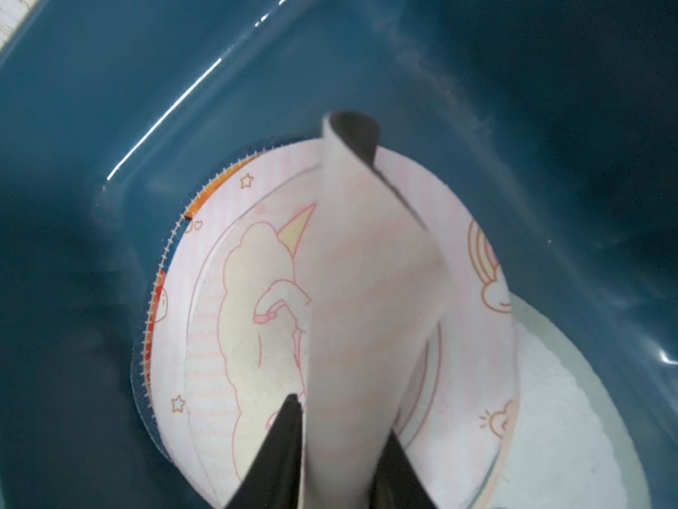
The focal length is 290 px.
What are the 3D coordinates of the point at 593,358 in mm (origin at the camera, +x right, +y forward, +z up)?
(98, 113, -37)

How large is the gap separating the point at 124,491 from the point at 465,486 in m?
0.151

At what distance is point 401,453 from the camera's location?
7.0 cm

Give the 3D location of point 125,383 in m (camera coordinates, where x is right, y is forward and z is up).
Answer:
(-0.118, 0.155, -0.066)

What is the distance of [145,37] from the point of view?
146 millimetres

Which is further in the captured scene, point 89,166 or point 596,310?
point 89,166

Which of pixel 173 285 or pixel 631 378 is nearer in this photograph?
pixel 631 378

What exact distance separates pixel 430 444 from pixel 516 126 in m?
0.124

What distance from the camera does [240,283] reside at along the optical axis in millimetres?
140

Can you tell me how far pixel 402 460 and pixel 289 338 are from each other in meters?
0.073

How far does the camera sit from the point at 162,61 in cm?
15.7

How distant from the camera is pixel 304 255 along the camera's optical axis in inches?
5.17

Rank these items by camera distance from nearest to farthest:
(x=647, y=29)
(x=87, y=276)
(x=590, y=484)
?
(x=647, y=29), (x=590, y=484), (x=87, y=276)

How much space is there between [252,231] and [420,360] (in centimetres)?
9.4

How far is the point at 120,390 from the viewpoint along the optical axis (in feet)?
0.497

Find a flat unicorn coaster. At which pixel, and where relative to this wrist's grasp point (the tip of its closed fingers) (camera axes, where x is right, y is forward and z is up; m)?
(254, 286), offset (-0.039, 0.042, 0.035)

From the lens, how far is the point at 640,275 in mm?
109

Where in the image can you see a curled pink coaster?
(368,286)

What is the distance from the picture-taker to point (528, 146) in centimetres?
11.9
